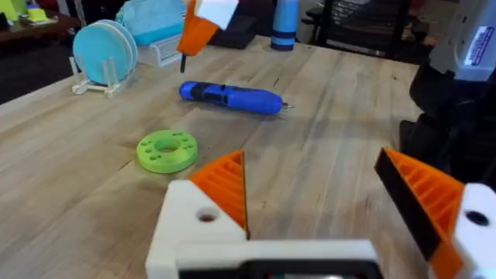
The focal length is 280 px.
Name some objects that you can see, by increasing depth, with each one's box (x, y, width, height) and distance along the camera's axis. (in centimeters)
green plastic disc: [136, 130, 62, 44], 44.4 cm
blue electric screwdriver: [179, 81, 112, 33], 53.1 cm
light blue plate: [73, 25, 57, 59], 57.0 cm
light blue plate: [98, 19, 40, 51], 58.3 cm
white dish rack: [69, 56, 65, 42], 58.4 cm
light blue bag: [115, 0, 71, 45], 68.3 cm
white dish rack: [138, 34, 43, 33], 71.5 cm
blue bottle: [270, 0, 28, 51], 82.3 cm
black office chair: [302, 0, 109, 58], 166.2 cm

